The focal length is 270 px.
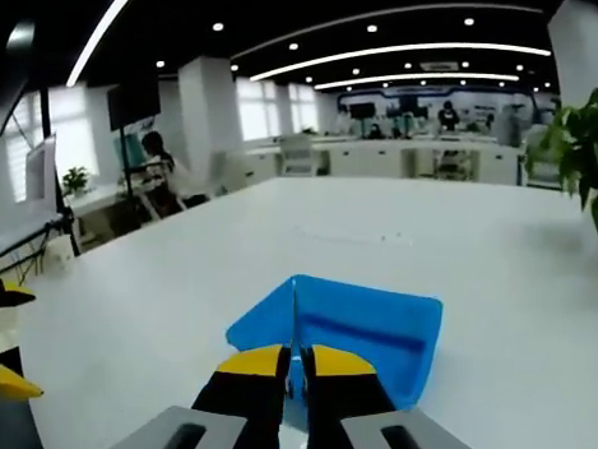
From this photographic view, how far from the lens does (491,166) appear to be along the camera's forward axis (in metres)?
1.96

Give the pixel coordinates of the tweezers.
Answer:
[296,313]

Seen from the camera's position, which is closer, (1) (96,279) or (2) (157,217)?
(1) (96,279)

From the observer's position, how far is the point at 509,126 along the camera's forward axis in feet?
7.16

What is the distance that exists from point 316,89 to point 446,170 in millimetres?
3242

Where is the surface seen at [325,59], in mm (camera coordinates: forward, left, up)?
(4367, -518, 3089)

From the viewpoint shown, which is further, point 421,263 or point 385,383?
point 421,263

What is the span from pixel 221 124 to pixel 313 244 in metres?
4.18

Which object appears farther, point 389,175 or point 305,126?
point 305,126

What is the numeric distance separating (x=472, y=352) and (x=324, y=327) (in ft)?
0.54

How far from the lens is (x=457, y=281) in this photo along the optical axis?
32.6 centimetres

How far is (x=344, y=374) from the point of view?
3.19 inches

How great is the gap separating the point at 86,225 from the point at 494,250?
3.77 m

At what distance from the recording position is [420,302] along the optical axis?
0.751 feet

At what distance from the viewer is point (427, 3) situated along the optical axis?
2.30 meters

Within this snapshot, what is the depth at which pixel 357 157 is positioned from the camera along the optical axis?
266.1 centimetres

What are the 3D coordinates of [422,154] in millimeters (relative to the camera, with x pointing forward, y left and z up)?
(3284, -1670, 925)

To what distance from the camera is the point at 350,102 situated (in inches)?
205.23
